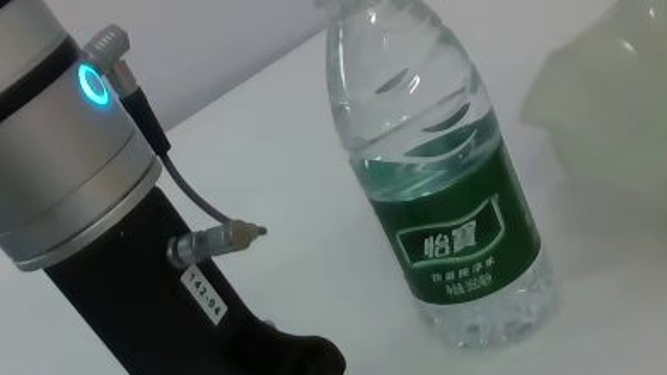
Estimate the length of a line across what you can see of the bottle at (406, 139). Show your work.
Real span ~ 5.8 cm
Edges: (349, 162), (492, 105)
Span in pixels = sqrt((492 - 349)**2 + (162 - 105)**2) = 154 px
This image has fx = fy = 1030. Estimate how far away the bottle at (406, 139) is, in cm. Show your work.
Depth = focal length * real span / span in pixels = 1030 * 5.8 / 154 = 38.8 cm
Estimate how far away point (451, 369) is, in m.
0.442
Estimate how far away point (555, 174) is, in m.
0.532
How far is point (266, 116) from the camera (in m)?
0.789
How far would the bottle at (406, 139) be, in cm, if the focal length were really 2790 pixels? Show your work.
Depth = focal length * real span / span in pixels = 2790 * 5.8 / 154 = 105.1 cm
